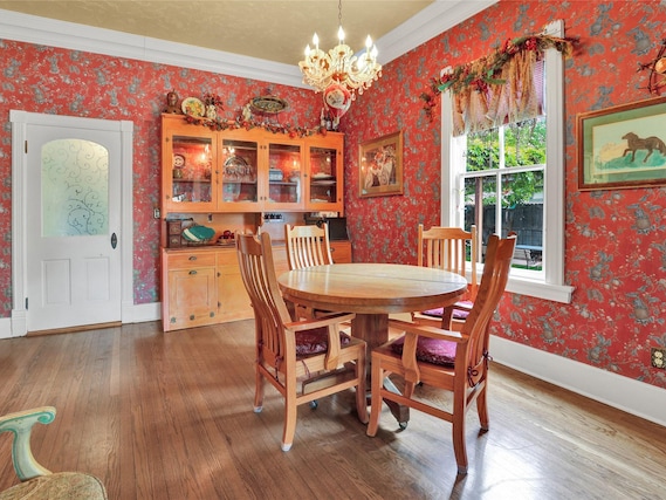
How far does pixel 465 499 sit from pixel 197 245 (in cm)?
351

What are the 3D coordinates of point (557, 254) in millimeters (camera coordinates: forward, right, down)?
(2616, 1526, 32)

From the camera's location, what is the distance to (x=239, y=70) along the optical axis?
14.9 ft

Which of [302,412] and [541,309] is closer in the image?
[302,412]

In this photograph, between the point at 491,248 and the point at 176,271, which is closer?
the point at 491,248

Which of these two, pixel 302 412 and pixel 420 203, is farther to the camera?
pixel 420 203

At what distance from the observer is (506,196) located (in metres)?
3.14

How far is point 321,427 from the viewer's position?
82.5 inches

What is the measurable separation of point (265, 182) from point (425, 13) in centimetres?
236

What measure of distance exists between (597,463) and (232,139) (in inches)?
162

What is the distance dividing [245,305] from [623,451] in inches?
134

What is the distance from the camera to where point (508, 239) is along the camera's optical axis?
5.54 feet

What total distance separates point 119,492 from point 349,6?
3.78m

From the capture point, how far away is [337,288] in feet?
6.48

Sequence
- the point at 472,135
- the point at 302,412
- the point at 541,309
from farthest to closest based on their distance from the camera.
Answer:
the point at 472,135
the point at 541,309
the point at 302,412

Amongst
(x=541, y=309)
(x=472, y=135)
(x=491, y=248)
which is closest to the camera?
(x=491, y=248)

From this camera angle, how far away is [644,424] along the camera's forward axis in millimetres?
2130

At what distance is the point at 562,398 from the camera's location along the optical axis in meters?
2.43

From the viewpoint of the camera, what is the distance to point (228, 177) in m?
4.38

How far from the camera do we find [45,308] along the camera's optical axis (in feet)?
12.4

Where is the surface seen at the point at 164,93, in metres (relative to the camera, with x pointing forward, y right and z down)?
(4.19, -1.87, -1.73)

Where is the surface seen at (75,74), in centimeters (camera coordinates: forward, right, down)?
(381, -259, -177)

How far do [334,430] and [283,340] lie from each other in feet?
2.06
